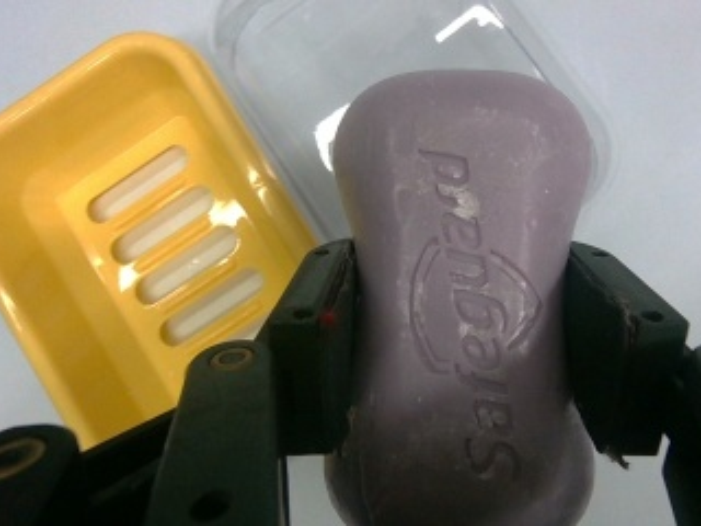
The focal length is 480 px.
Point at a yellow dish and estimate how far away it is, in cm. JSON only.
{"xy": [69, 207], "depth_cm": 16.9}
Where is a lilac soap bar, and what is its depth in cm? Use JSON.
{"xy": [463, 296], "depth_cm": 7.6}
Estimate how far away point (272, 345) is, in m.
0.071
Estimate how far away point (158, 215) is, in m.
0.170
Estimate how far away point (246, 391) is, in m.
0.063
